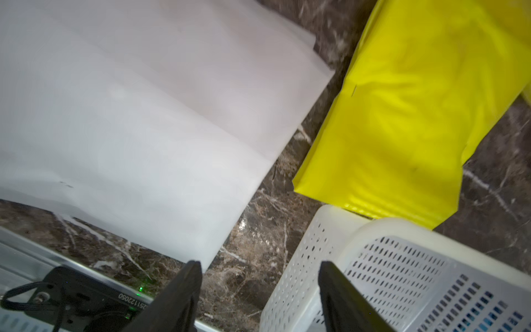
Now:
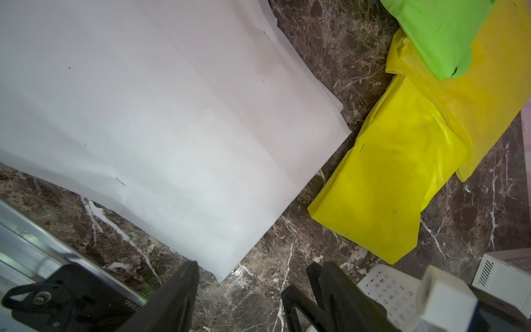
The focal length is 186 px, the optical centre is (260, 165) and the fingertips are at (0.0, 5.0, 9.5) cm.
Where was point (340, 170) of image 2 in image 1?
[325, 126]
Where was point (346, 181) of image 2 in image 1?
[335, 139]
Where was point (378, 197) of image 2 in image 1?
[387, 153]
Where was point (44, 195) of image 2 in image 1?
[14, 207]
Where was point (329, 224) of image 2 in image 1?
[321, 198]
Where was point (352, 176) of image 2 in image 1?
[343, 131]
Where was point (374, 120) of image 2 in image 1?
[364, 45]
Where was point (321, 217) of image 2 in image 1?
[309, 189]
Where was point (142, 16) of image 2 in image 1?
out of view
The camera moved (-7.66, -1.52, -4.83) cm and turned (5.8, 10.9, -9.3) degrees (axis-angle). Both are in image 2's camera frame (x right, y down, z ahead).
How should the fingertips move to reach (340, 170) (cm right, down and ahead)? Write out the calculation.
Match in image 1: (325, 126)
Lens distortion: small
Corrected for the turn = (325, 126) rotated by (-5.8, -10.9, 9.3) degrees = (290, 154)
Parallax in x = 290 - 340 = -50 px
Pixels from centre = 290 - 260 = 30 px
Depth = (focal length * move right - pixels from centre * move ahead) / parallax = (186 * (-7.66) - 30 * (-4.83)) / (-50) = (-1424.76 - (-144.9)) / (-50) = -1279.86 / (-50) = 25.6 cm
Right of the camera = (x - centre x) * depth / focal length = (340 - 260) * 25.6 / 186 = 11.0 cm
Down from the camera = (y - centre y) * depth / focal length = (170 - 165) * 25.6 / 186 = 0.7 cm
Offset = (right, down, depth) - fingertips = (11.0, 0.7, 25.6) - (0.0, 5.0, 9.5) = (11.0, -4.3, 16.1) cm
Is that point where the fingertips would close? no
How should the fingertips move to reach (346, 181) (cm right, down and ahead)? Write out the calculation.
Match in image 1: (335, 139)
Lens distortion: small
Corrected for the turn = (335, 139) rotated by (-5.8, -10.9, 9.3) degrees = (298, 168)
Parallax in x = 298 - 346 = -48 px
Pixels from centre = 298 - 260 = 38 px
Depth = (focal length * move right - pixels from centre * move ahead) / parallax = (186 * (-7.66) - 38 * (-4.83)) / (-48) = (-1424.76 - (-183.54)) / (-48) = -1241.22 / (-48) = 25.9 cm
Right of the camera = (x - centre x) * depth / focal length = (346 - 260) * 25.9 / 186 = 12.0 cm
Down from the camera = (y - centre y) * depth / focal length = (181 - 165) * 25.9 / 186 = 2.2 cm
Offset = (right, down, depth) - fingertips = (12.0, 2.2, 25.9) - (0.0, 5.0, 9.5) = (12.0, -2.8, 16.4) cm
Is that point where the fingertips would close? no
